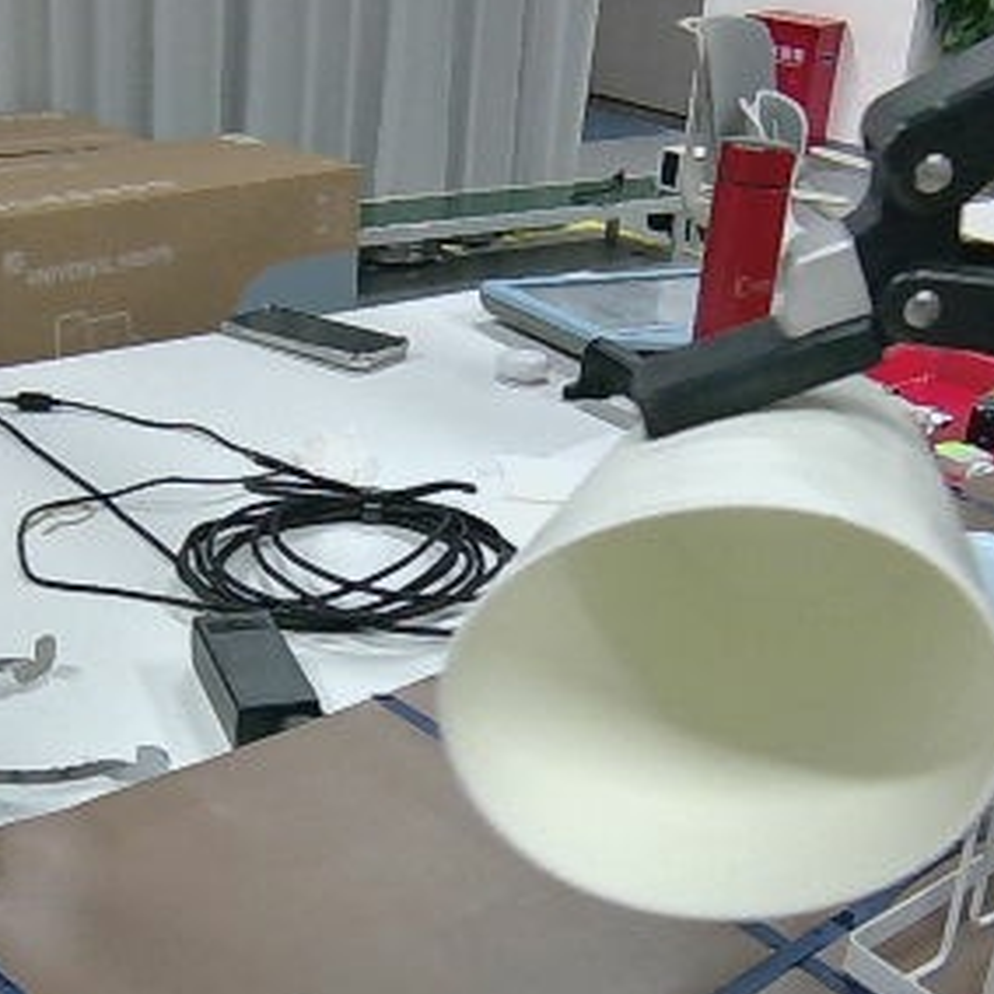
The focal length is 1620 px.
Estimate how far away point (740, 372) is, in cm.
28.4
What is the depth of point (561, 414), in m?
1.350
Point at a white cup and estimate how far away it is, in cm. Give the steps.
Position in the image: (726, 698)
Endpoints: (458, 777), (978, 578)
Apparent size = √((978 − 458)² + (777 − 578)²) = 557 px
True size ≈ 9.7 cm
Distance from the camera = focal length × true size ÷ apparent size = 1620 × 9.7 ÷ 557 = 28.2 cm
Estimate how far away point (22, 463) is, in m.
1.151
